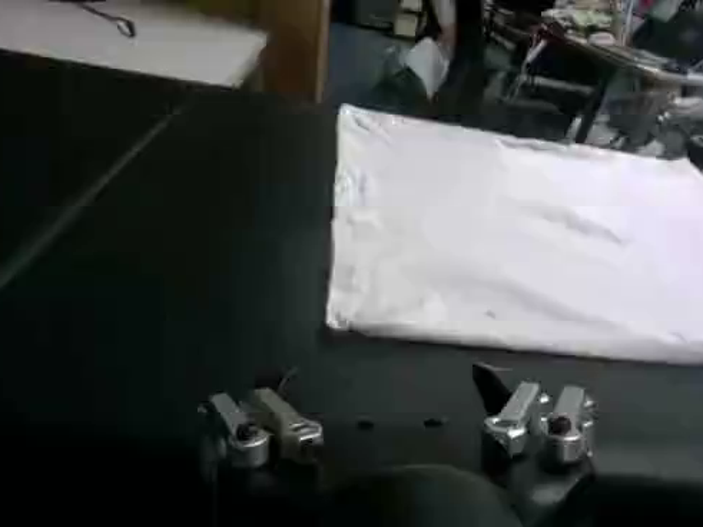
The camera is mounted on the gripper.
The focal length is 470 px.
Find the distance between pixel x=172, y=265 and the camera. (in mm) 354
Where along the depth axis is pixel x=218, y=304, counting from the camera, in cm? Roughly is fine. 33
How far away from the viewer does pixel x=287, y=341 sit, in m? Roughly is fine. 0.31
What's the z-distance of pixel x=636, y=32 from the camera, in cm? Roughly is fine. 212
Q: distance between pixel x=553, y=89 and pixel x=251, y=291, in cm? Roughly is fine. 412
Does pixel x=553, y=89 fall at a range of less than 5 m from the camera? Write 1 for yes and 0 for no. 1
